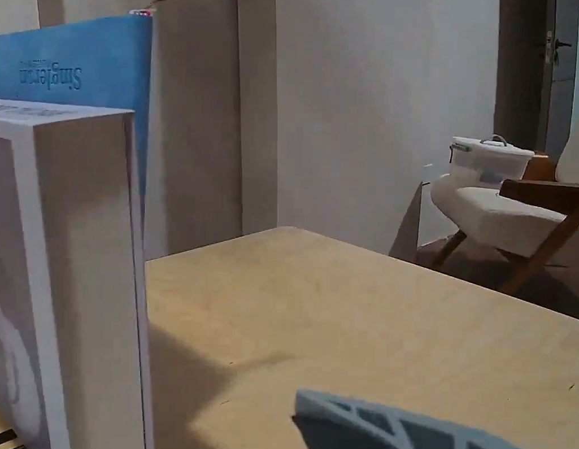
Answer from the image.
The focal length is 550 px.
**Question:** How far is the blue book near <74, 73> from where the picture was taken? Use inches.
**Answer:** ~10.3 inches

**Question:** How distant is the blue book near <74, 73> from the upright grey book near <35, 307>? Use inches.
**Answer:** ~5.1 inches

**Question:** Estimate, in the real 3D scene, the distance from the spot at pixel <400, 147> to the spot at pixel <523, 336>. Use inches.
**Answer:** ~76.0 inches

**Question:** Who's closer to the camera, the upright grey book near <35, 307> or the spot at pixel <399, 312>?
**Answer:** the upright grey book near <35, 307>

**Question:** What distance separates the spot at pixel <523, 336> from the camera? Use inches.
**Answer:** ~19.1 inches

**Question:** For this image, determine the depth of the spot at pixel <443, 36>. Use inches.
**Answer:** ~112.0 inches

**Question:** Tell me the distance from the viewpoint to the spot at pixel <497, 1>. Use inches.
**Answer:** ~124.7 inches

